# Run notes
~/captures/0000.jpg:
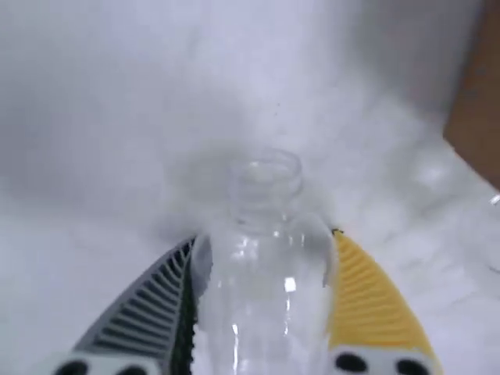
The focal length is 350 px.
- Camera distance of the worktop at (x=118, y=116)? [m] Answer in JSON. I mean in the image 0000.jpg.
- {"value_m": 0.103}
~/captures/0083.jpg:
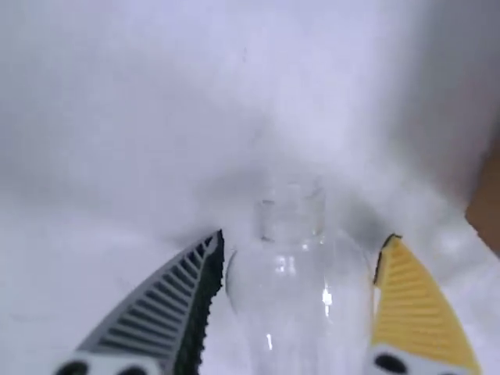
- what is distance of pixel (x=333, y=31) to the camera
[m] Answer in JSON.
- {"value_m": 0.092}
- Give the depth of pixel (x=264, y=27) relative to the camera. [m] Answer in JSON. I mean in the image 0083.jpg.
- {"value_m": 0.092}
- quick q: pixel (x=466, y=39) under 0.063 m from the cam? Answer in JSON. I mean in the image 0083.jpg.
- {"value": false}
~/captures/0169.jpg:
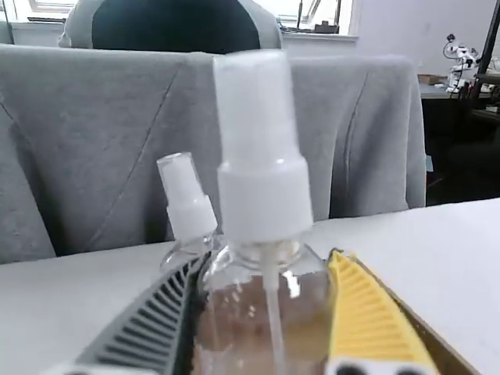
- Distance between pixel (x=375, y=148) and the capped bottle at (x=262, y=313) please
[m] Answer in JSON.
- {"value_m": 0.466}
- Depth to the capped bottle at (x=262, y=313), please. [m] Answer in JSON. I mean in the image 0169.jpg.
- {"value_m": 0.101}
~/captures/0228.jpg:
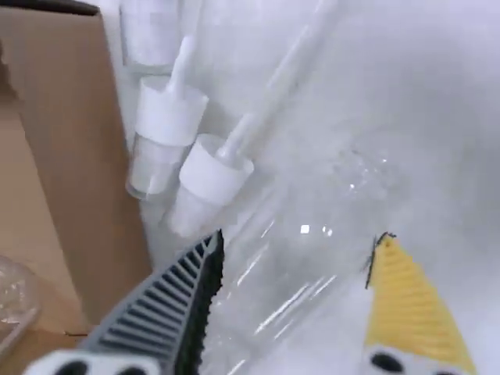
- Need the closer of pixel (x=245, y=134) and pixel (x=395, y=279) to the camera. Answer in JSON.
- {"value": "pixel (x=395, y=279)"}
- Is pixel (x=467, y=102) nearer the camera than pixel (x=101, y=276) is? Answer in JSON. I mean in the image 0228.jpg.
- {"value": true}
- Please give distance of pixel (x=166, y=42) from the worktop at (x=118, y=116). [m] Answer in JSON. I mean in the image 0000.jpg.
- {"value_m": 0.026}
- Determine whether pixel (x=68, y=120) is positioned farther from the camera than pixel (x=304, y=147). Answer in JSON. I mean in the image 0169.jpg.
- {"value": false}
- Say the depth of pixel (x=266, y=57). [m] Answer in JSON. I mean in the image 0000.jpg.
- {"value_m": 0.094}
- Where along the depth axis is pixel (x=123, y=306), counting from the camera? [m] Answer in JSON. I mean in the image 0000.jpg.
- {"value_m": 0.105}
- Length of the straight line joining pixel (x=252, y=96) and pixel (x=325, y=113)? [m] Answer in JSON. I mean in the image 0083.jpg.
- {"value_m": 0.022}
